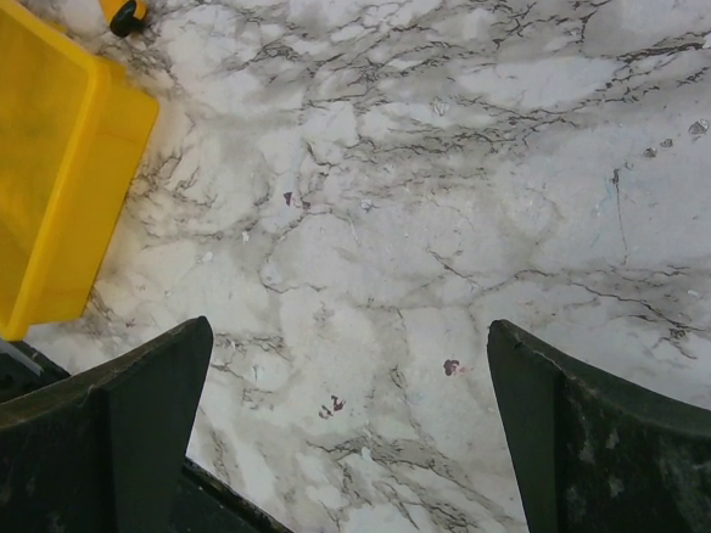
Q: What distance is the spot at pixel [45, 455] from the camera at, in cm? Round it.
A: About 7 cm.
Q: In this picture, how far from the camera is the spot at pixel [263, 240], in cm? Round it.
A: 33 cm from the camera.
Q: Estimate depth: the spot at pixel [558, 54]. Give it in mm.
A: About 228 mm from the camera.
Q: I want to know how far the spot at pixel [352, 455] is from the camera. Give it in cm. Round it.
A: It's about 28 cm away.
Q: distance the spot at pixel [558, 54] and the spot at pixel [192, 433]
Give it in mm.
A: Just about 346 mm.
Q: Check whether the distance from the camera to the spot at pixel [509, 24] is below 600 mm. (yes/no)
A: yes
